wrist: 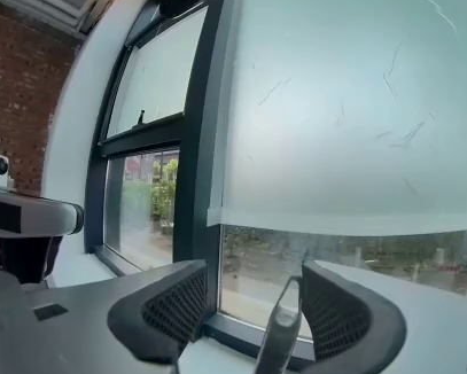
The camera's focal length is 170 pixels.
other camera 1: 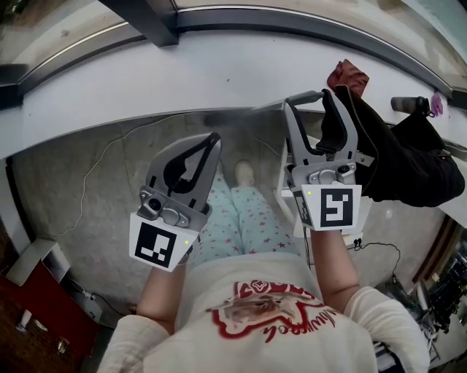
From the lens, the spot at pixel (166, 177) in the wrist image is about 710 millimetres away.
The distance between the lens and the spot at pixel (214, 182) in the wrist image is 545 millimetres.
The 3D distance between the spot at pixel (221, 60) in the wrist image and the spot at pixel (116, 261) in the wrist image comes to 1103 millimetres.
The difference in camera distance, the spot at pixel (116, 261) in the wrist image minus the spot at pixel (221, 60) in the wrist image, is 303 millimetres.
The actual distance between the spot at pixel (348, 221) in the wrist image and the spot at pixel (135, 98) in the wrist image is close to 1178 millimetres.
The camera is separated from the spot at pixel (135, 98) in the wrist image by 893 millimetres.
